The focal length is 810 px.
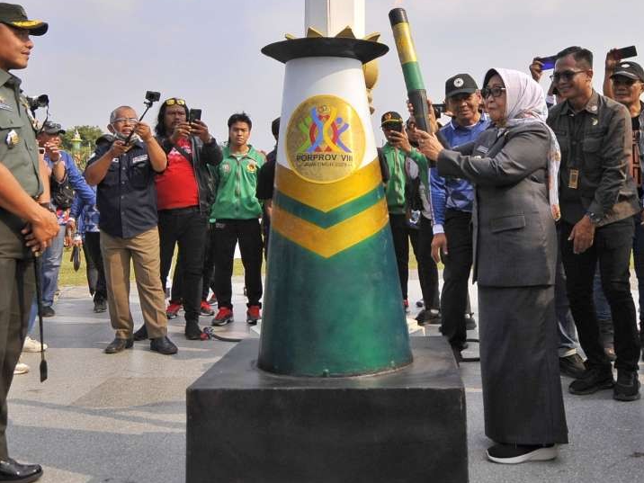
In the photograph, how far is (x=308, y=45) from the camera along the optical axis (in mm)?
3124

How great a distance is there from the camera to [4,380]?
332cm

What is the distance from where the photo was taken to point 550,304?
3.66 meters

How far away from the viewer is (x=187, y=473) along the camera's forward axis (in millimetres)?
2776

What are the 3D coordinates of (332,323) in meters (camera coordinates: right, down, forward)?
(0.04, 0.30, 3.01)

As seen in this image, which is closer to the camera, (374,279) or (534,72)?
(374,279)

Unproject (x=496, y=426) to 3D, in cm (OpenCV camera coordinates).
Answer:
(78, 83, 363)

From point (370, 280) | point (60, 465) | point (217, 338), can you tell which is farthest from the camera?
point (217, 338)

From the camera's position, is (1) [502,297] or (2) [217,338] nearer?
(1) [502,297]

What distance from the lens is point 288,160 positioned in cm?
313

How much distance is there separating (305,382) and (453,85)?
3.68 m

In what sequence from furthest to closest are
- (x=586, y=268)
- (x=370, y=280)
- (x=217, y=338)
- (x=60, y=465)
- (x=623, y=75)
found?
(x=217, y=338) > (x=623, y=75) > (x=586, y=268) > (x=60, y=465) > (x=370, y=280)

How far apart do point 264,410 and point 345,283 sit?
567 millimetres

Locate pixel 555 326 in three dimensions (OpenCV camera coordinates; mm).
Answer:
(1071, 388, 3702)

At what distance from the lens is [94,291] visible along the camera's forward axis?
937 centimetres

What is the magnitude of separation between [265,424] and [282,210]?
0.83m

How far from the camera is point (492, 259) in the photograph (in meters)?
3.69

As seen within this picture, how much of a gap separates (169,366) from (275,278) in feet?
9.66

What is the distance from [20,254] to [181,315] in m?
5.42

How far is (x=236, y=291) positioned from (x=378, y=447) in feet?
26.3

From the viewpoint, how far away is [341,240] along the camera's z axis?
9.92 feet

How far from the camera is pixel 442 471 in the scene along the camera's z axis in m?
2.71
